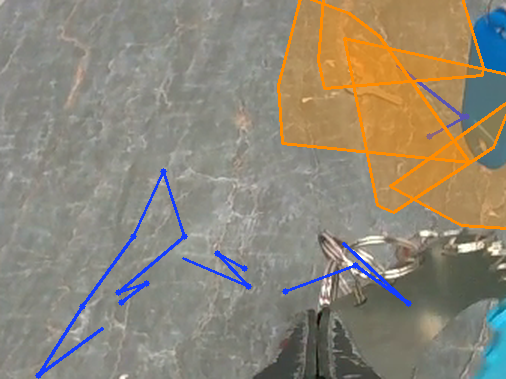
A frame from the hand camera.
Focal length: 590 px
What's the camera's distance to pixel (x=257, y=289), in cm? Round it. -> 41 cm
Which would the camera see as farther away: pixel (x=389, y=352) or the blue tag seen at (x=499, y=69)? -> Pixel (x=389, y=352)
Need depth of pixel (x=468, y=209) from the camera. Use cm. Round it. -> 41 cm
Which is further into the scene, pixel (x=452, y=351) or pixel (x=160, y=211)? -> Pixel (x=160, y=211)
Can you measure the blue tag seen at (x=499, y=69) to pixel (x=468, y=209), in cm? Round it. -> 28 cm
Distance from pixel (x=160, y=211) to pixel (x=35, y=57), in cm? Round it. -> 25 cm
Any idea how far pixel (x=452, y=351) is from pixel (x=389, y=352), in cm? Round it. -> 20 cm
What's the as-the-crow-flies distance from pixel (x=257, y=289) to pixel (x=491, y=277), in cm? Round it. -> 24 cm
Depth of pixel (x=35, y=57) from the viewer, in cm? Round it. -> 62 cm
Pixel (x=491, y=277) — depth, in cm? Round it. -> 18 cm
